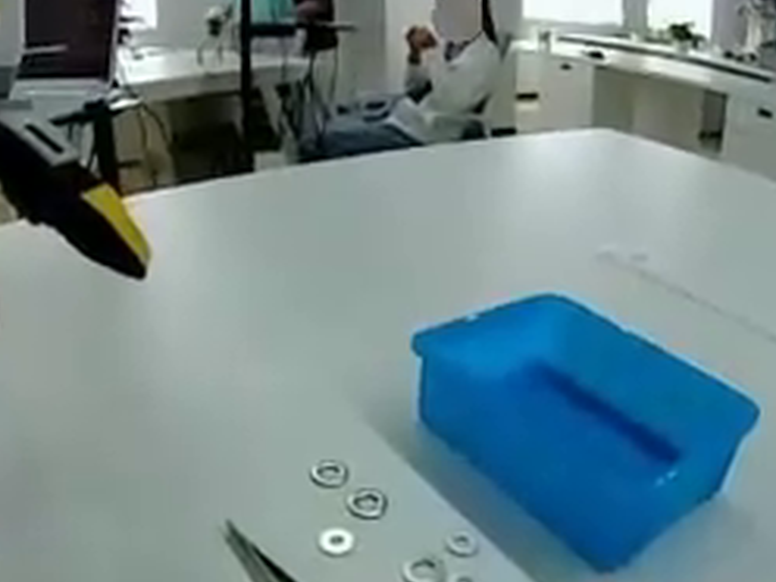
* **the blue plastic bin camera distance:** 14in
